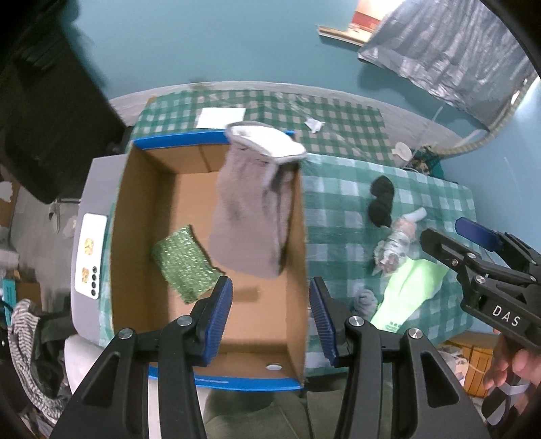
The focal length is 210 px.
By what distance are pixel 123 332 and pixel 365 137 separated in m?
0.97

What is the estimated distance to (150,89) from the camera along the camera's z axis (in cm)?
71.4

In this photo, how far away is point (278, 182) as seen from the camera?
21.6 centimetres

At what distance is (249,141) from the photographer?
179 mm

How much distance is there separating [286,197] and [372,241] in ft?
0.65

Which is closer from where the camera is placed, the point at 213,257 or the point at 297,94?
the point at 213,257

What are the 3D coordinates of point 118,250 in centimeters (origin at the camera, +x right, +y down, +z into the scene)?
(-18.9, 2.9, 20.9)

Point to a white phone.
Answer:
(91, 256)

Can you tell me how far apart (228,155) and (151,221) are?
18.8 centimetres

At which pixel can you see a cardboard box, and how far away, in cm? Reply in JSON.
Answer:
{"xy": [216, 142], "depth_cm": 25.3}

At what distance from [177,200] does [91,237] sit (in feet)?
0.66

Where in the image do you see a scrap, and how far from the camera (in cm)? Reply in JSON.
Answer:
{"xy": [314, 124], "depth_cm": 75.8}

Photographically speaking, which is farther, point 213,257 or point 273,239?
point 213,257

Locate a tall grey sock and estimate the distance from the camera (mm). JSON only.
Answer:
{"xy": [253, 209], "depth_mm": 240}

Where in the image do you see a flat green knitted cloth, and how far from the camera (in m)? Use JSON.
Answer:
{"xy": [184, 266], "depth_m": 0.290}

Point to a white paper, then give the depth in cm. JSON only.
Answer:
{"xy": [220, 115], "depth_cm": 75.7}

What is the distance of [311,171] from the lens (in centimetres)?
35.1

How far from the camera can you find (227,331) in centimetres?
28.6

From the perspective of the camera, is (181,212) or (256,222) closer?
(256,222)

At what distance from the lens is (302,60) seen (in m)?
0.62

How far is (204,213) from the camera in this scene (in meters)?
0.32

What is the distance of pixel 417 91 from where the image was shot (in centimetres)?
61.9

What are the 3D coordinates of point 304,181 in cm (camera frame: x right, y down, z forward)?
(6.0, -7.8, 34.7)
